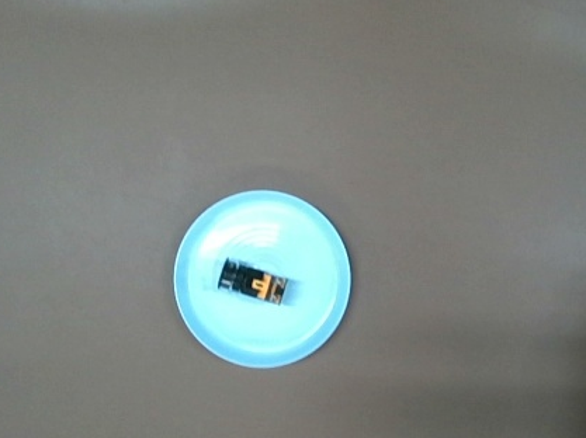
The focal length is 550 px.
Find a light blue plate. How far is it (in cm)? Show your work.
Position in the image: (270, 230)
Endpoints: (174, 279), (350, 279)
Size in pixels = 350 - 174 = 176 px
True size ~ 18.7 cm
Distance = focal length * true size / size in pixels = 550 * 18.7 / 176 = 58.4 cm
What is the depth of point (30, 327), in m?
0.59
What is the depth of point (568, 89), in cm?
58.6
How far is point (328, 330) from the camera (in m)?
0.58
